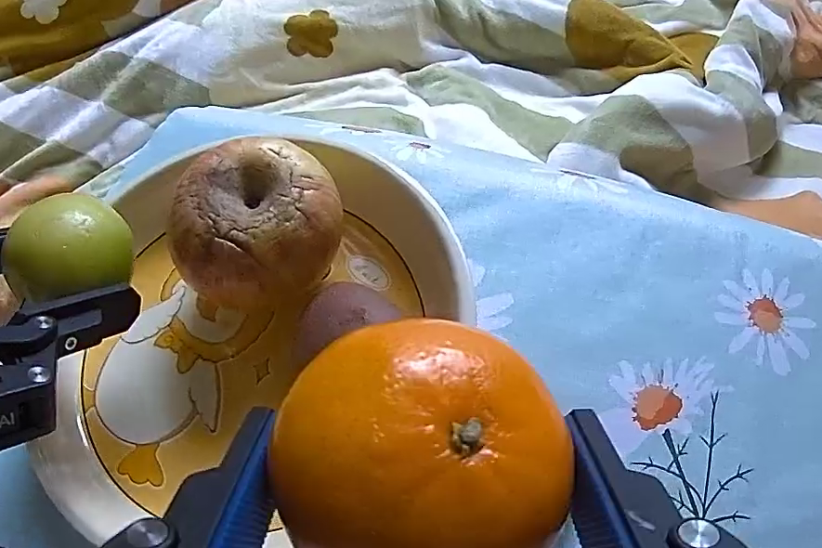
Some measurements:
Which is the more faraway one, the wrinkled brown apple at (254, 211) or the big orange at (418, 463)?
the wrinkled brown apple
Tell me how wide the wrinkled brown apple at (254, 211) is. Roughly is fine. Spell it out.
sixty-seven millimetres
